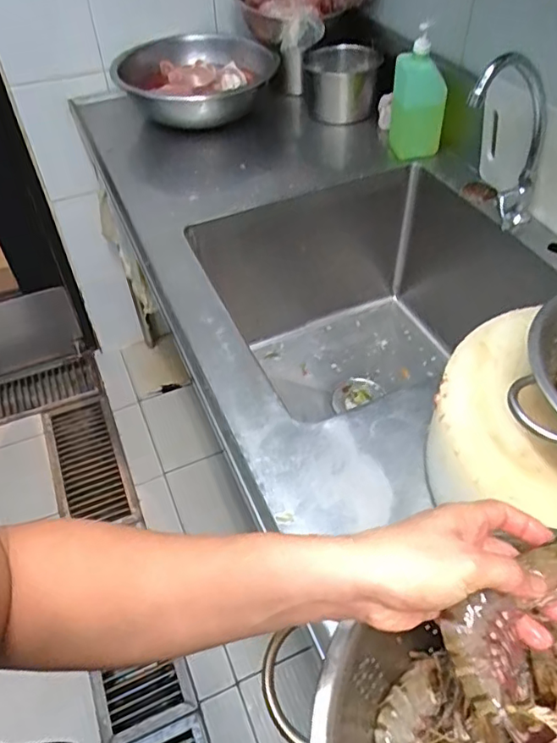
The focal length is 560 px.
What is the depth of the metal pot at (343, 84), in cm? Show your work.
Endpoints: (343, 43), (343, 125)
Real size: about 18.6 cm
Size in pixels = 125 - 43 = 82 px
Depth = focal length * real size / size in pixels = 560 * 18.6 / 82 = 127.0 cm
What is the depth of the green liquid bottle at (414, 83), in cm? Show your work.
Endpoints: (426, 22), (412, 160)
Real size: about 27.1 cm
Size in pixels = sqrt((426 - 412)^2 + (160 - 22)^2) = 139 px
Depth = focal length * real size / size in pixels = 560 * 27.1 / 139 = 109.2 cm
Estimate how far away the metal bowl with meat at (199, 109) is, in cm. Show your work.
Endpoints: (110, 67), (278, 66)
Real size: about 39.1 cm
Size in pixels = sqrt((278 - 110)^2 + (67 - 66)^2) = 168 px
Depth = focal length * real size / size in pixels = 560 * 39.1 / 168 = 130.3 cm
